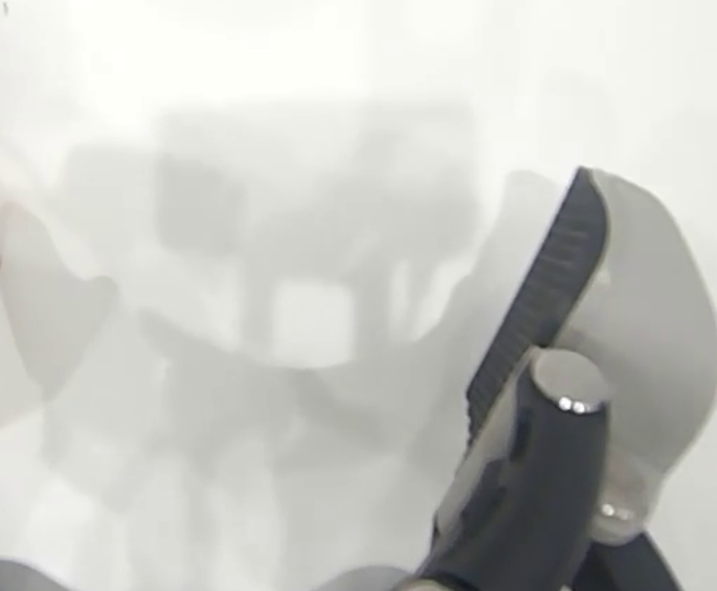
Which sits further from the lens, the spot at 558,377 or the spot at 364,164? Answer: the spot at 364,164
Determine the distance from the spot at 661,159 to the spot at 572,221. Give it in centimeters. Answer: 5.7 cm
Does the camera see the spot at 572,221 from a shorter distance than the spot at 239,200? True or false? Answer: true
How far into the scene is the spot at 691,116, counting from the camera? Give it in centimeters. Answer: 14.8 cm
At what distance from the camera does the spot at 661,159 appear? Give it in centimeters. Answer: 14.9 cm
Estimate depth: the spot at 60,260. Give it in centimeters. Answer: 15.5 cm
